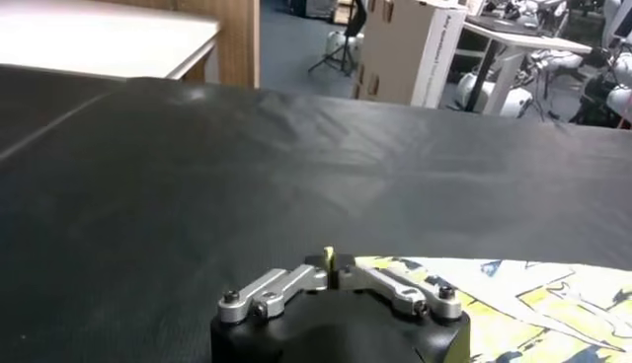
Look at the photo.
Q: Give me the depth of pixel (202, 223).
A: About 25.7 cm.
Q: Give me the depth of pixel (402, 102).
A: About 122.2 cm.
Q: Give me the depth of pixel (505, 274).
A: About 24.5 cm.
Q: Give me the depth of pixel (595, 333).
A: About 21.0 cm.
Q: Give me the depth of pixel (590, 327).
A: About 21.3 cm.
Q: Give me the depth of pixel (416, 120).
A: About 46.9 cm.
